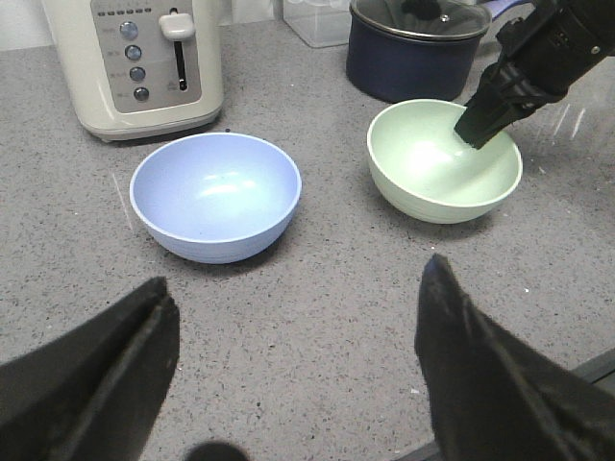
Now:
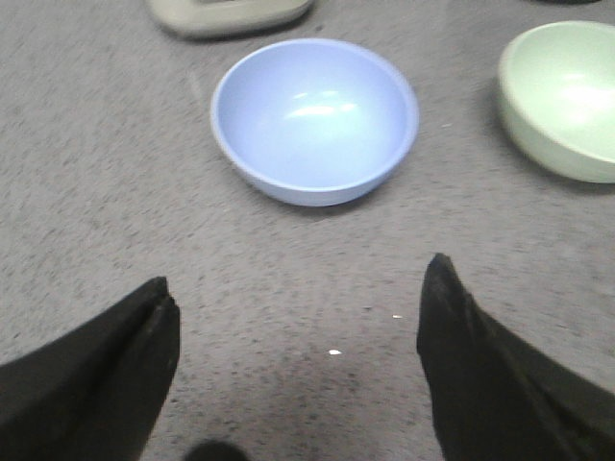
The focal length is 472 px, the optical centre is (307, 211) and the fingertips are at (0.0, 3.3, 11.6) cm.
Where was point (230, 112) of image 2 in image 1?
[146, 192]
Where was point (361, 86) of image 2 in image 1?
[259, 166]
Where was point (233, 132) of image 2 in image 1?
[149, 207]
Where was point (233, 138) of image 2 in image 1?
[148, 212]
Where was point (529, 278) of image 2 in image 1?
[405, 306]
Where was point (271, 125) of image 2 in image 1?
[185, 202]
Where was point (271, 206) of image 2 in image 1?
[184, 271]
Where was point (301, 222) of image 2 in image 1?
[212, 281]
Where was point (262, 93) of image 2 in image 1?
[176, 177]
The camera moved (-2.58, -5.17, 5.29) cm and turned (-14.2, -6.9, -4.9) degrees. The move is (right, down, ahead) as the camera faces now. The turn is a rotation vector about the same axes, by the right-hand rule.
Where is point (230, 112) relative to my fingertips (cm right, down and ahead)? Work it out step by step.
Match in image 1: (146, 192)
Lens distortion: small
Corrected for the turn = (146, 192) rotated by (14.2, 6.9, 4.9) degrees = (209, 62)
Disparity in y = 62 - 112 = -50 px
Pixels from centre = 62 - 211 = -149 px
Depth = (focal length · move down - pixels from centre · move ahead) / disparity = (472 · (-5.17) - (-149) · 5.29) / (-50) = (-2440.24 - (-788.21)) / (-50) = -1652.03 / (-50) = 33.0 cm
Right of the camera = (x - centre x) · depth / focal length = (230 - 307) · 33.0 / 472 = -5.4 cm
Down from the camera = (y - centre y) · depth / focal length = (112 - 211) · 33.0 / 472 = -6.9 cm
Offset = (right, down, depth) - fingertips = (-5.4, -6.9, 33.0) - (0.0, 3.3, 11.6) = (-5.4, -10.2, 21.4) cm
Is that point where the fingertips would close? no
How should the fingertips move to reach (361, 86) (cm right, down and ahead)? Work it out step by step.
Match in image 1: (259, 166)
Lens distortion: small
Corrected for the turn = (259, 166) rotated by (14.2, 6.9, 4.9) degrees = (325, 41)
Disparity in y = 41 - 86 = -45 px
Pixels from centre = 41 - 211 = -170 px
Depth = (focal length · move down - pixels from centre · move ahead) / disparity = (472 · (-5.17) - (-170) · 5.29) / (-45) = (-2440.24 - (-899.3)) / (-45) = -1540.94 / (-45) = 34.2 cm
Right of the camera = (x - centre x) · depth / focal length = (361 - 307) · 34.2 / 472 = 3.9 cm
Down from the camera = (y - centre y) · depth / focal length = (86 - 211) · 34.2 / 472 = -9.1 cm
Offset = (right, down, depth) - fingertips = (3.9, -9.1, 34.2) - (0.0, 3.3, 11.6) = (3.9, -12.4, 22.6) cm
Is that point where the fingertips would close? no
